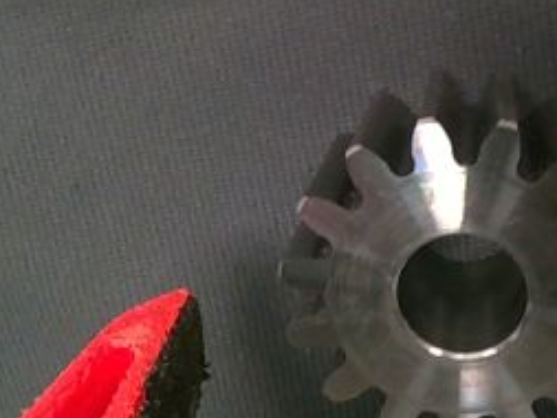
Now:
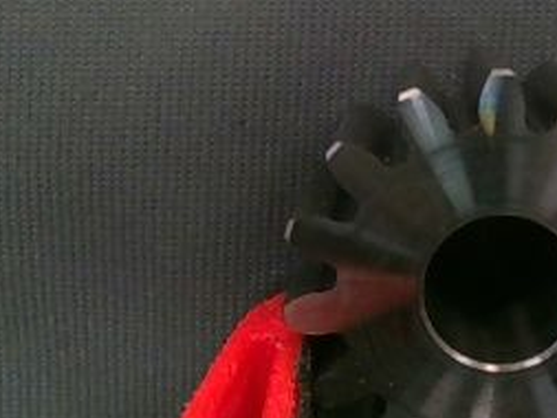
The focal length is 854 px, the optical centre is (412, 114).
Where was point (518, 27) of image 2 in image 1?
[269, 68]
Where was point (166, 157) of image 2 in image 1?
[24, 224]
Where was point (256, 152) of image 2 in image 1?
[91, 208]
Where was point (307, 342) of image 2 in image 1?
on the gripper
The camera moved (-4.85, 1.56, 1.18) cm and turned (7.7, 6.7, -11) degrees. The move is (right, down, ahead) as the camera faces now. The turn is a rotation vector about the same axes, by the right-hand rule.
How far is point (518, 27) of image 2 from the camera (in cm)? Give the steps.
Match in image 1: (269, 68)
Lens distortion: small
Without the rotation = (269, 68) rotated by (-7.7, -6.7, 11) degrees = (165, 146)
Shift in x = 165 - 518 = -353 px
Pixels from centre = 165 - 412 = -247 px
Depth = (focal length * move right - pixels from centre * move ahead) / shift = (854 * (-4.85) - (-247) * 1.18) / (-353) = (-4141.9 - (-291.46)) / (-353) = -3850.44 / (-353) = 10.9 cm
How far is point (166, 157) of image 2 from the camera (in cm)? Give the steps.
Match in image 1: (24, 224)
Lens distortion: small
Without the rotation = (24, 224) rotated by (-7.7, -6.7, 11) degrees = (-141, 260)
Shift in x = -141 - 166 = -307 px
Pixels from centre = -141 - 412 = -553 px
Depth = (focal length * move right - pixels from centre * move ahead) / shift = (854 * (-4.85) - (-553) * 1.18) / (-307) = (-4141.9 - (-652.54)) / (-307) = -3489.36 / (-307) = 11.4 cm
